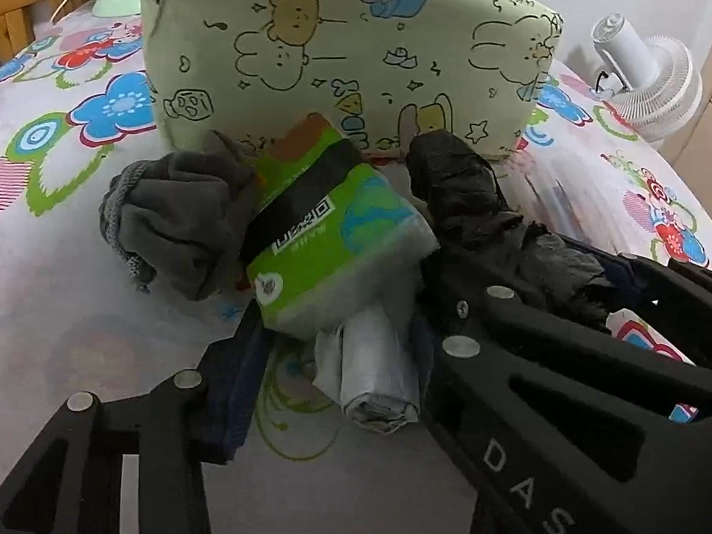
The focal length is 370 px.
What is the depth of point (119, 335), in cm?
11.3
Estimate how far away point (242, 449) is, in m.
0.094
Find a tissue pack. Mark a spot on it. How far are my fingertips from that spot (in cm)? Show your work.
Where the fingertips would meet: at (338, 310), depth ≈ 13.1 cm
Tissue pack: at (329, 230), depth ≈ 10.7 cm
Forward = object depth − fingertip depth = 10.7 − 13.1 = -2.4 cm
Right of the fingertips ≈ -0.2 cm
Down from the fingertips ≈ -3.0 cm
Total distance = √(forward² + right² + down²) = √((-2.4)² + (-0.2)² + (-3.0)²) = 3.8 cm
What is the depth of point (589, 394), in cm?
4.4
